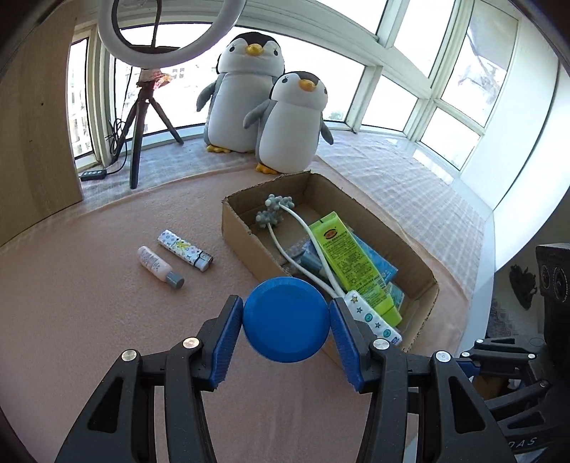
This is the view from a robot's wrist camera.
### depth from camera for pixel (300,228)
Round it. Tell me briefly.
33 centimetres, roughly.

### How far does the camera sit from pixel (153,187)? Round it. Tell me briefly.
It's 32 centimetres away.

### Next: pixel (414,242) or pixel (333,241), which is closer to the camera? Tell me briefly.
Pixel (333,241) is closer.

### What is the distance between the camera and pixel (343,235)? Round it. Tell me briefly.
The depth is 25 centimetres.

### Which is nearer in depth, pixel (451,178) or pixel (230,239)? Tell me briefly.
Pixel (230,239) is the nearer one.

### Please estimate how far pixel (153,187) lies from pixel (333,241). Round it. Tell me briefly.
31 centimetres

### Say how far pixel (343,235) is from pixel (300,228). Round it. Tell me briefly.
Just about 9 centimetres.

